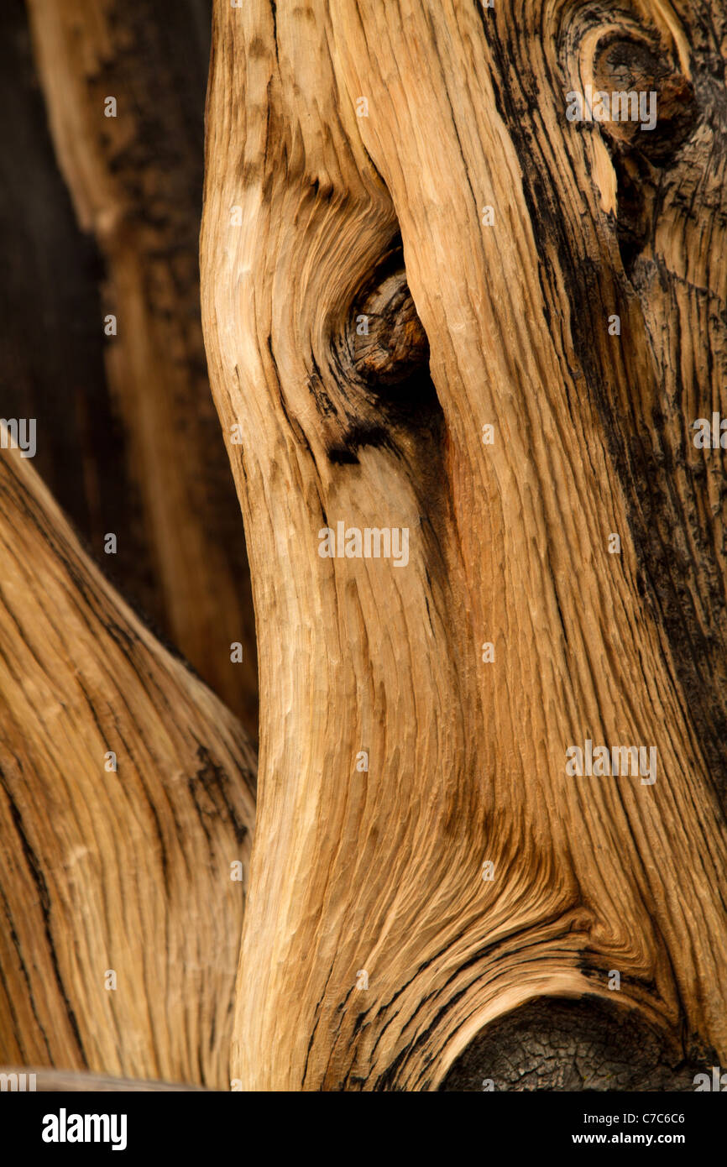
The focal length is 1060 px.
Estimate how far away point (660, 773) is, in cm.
42.3
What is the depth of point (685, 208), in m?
0.441
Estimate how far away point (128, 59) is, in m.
0.578
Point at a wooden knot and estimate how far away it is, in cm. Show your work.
Location: (643, 97)
Opposite edges: (609, 34), (673, 153)
Size in pixels = √((673 - 609)² + (153 - 34)²) = 135 px
Real size ≈ 5.5 cm
Depth = focal length · real size / size in pixels = 1060 · 5.5 / 135 = 43.2 cm
